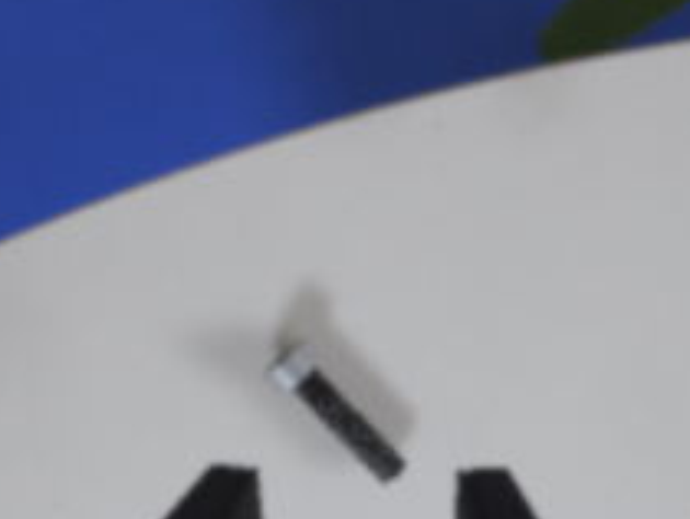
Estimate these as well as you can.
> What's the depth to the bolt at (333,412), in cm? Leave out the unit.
17.4
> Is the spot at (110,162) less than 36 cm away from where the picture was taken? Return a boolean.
False
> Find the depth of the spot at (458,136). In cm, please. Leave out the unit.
17.8
